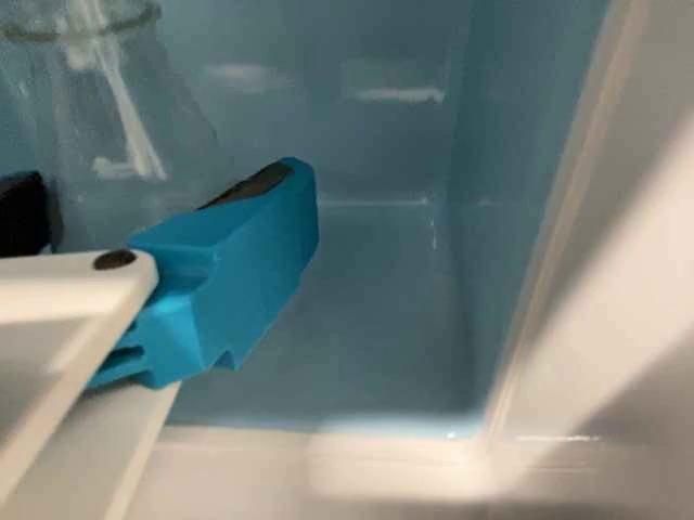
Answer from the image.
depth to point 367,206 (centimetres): 21.3
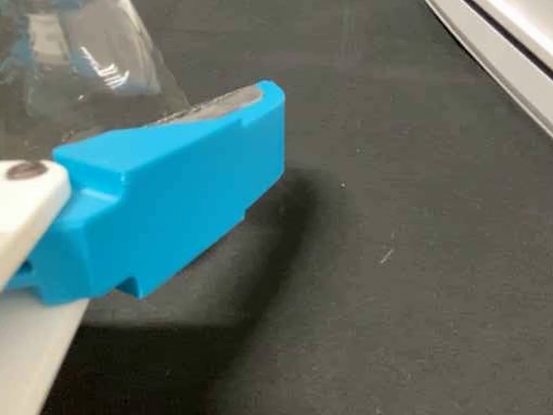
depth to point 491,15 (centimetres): 25.1
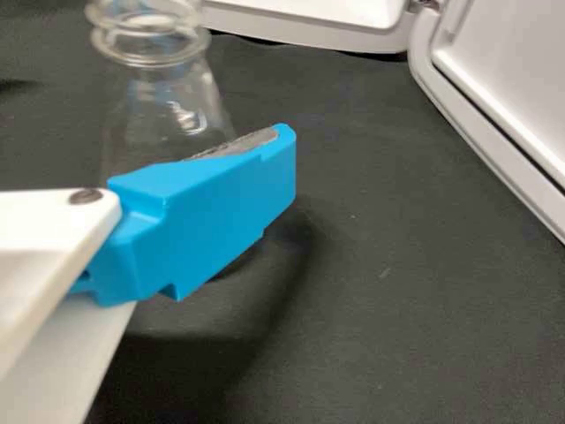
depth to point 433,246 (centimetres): 21.8
